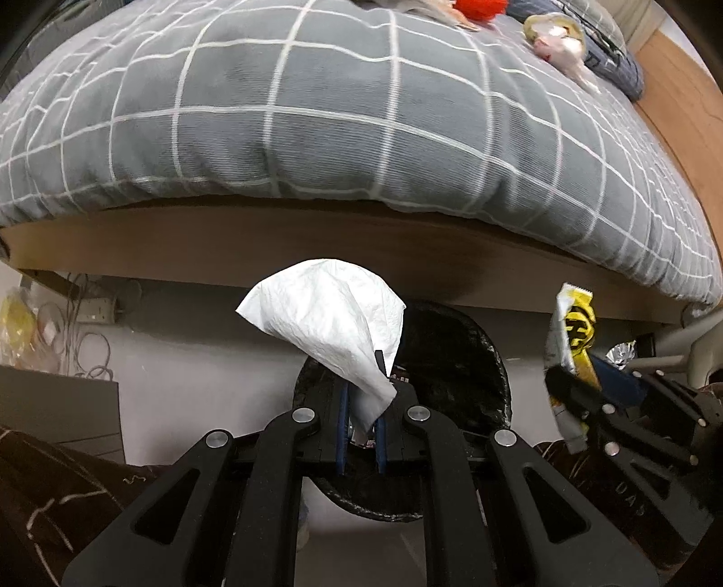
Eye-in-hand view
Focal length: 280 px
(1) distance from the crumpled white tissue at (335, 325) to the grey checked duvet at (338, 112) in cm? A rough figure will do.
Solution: 8
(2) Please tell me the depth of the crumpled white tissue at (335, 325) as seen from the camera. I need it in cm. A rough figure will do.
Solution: 10
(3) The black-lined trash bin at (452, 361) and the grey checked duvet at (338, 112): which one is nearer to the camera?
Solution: grey checked duvet
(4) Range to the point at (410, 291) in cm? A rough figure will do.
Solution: 32
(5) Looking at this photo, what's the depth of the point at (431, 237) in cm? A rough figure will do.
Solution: 19
